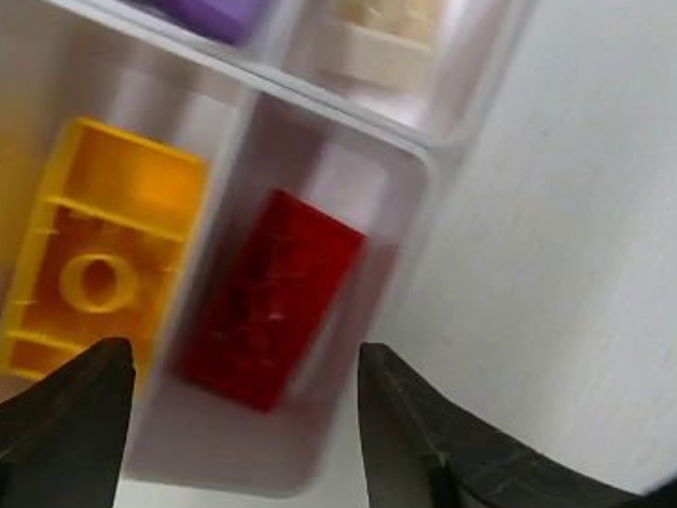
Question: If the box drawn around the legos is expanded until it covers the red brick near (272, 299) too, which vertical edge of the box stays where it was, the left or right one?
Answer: left

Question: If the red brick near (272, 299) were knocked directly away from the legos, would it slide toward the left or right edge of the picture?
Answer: right

